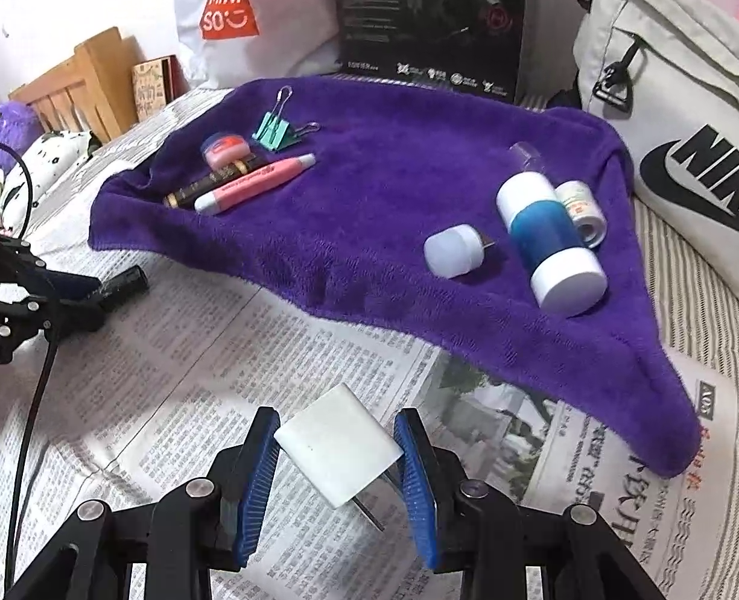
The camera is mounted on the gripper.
<question>Is the white charger at (338, 444) or the small printed box at (151, 88) the nearer one?</question>
<answer>white charger</answer>
<question>How much distance separates the camera from point (264, 23) in meters? Number only.</question>
<answer>0.314</answer>
<question>point (595, 69) further than 0.1 m from cam
(yes/no)</question>
<answer>Yes</answer>
